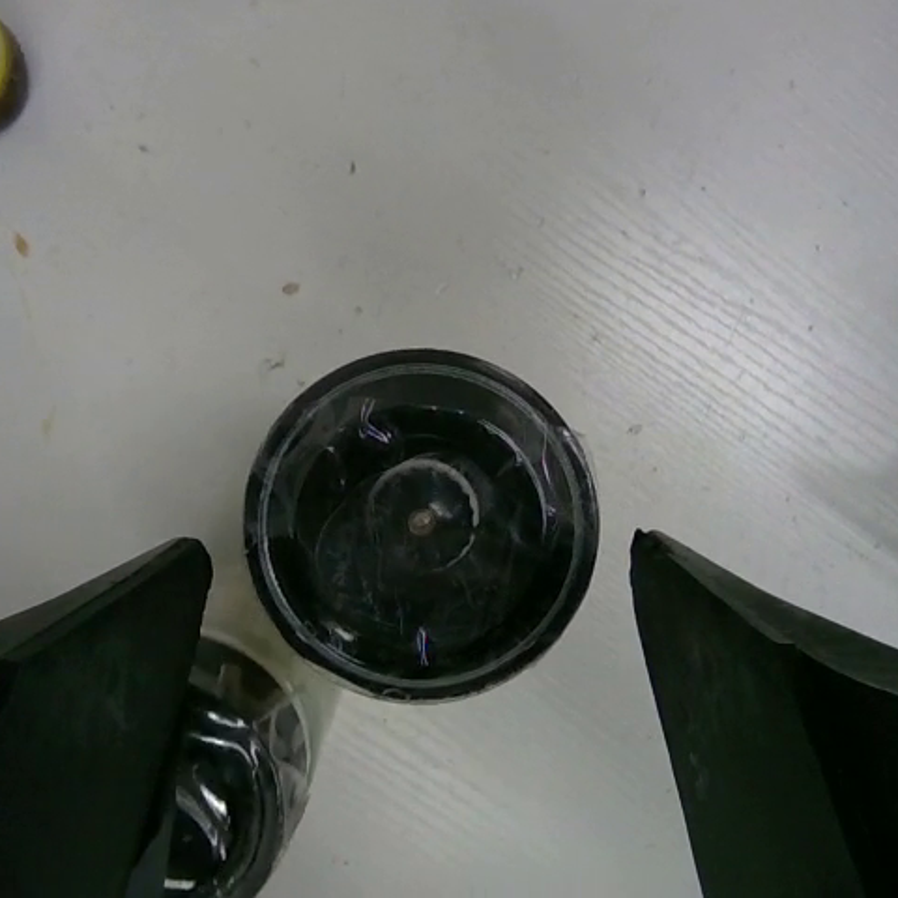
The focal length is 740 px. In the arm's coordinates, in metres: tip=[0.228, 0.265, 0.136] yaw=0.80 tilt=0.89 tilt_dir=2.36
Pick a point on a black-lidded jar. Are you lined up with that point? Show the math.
Black-lidded jar: at (423, 534)
Spot straight below the gripper: (417, 549)
Offset right in the image ≈ 0.002 m
Offset up in the image ≈ 0.005 m
Image right, in the arm's axes = (cos(yaw), sin(yaw)) = (cos(0.80), sin(0.80)) = (0.697, 0.717)
Image up, in the arm's axes = (-sin(yaw), cos(yaw)) = (-0.717, 0.697)
Move = offset right × image right + offset up × image up = 0.002 × (0.697, 0.717) + 0.005 × (-0.717, 0.697) = (-0.002, 0.005) m
Goal = tip + move = (0.228, 0.265) + (-0.002, 0.005) = (0.226, 0.270) m
Distance to move = √((-0.002)² + 0.005²) = 0.005 m
Lined up (within 0.02 m)? 0.005 < 0.02, so yes
